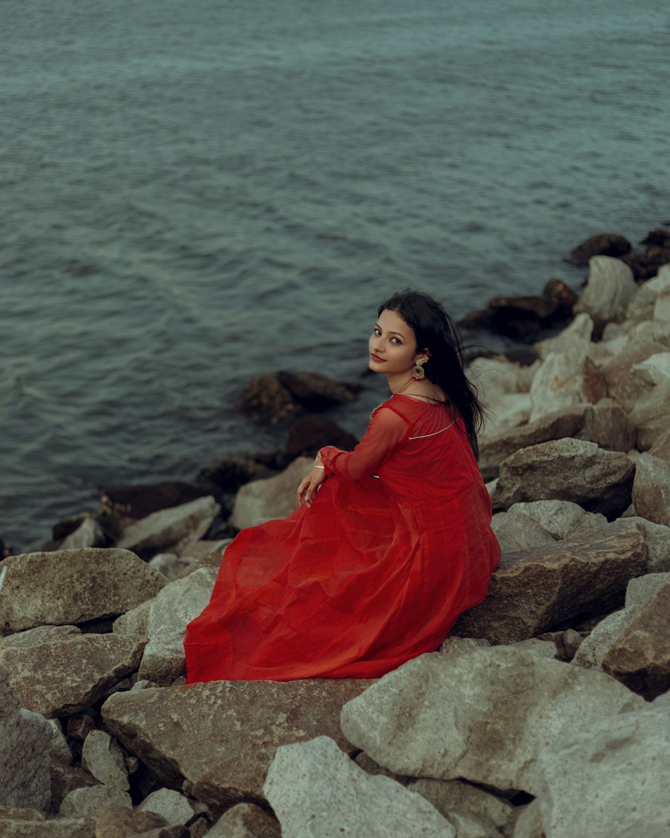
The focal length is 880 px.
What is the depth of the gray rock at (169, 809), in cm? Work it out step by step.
Endpoints: (148, 795), (191, 819)
Real span ~ 21.0 cm
Apparent span = sqrt((191 - 148)**2 + (819 - 795)**2) = 49 px
Depth = focal length * real span / apparent span = 880 * 21.0 / 49 = 377.1 cm
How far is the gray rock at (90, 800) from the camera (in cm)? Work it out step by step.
Endpoints: (57, 812), (131, 799)
Real span ~ 32.9 cm
Apparent span = sqrt((131 - 57)**2 + (812 - 799)**2) = 75 px
Depth = focal length * real span / apparent span = 880 * 32.9 / 75 = 386.0 cm
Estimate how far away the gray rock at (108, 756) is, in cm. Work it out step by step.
Endpoints: (84, 741), (129, 786)
Real span ~ 30.4 cm
Apparent span = sqrt((129 - 84)**2 + (786 - 741)**2) = 64 px
Depth = focal length * real span / apparent span = 880 * 30.4 / 64 = 418.0 cm
